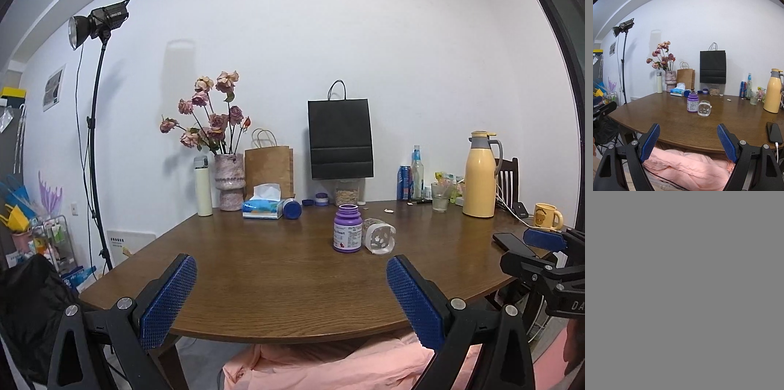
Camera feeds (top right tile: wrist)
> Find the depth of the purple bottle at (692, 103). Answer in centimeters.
I'd say 46.4 centimeters.
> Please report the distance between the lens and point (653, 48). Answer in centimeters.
I'd estimate 106.4 centimeters.
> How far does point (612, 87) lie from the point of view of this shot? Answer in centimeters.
I'd say 155.2 centimeters.
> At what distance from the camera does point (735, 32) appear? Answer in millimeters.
Its depth is about 723 millimeters.
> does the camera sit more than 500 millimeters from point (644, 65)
yes
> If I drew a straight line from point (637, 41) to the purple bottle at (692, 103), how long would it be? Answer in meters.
Around 1.429 meters.
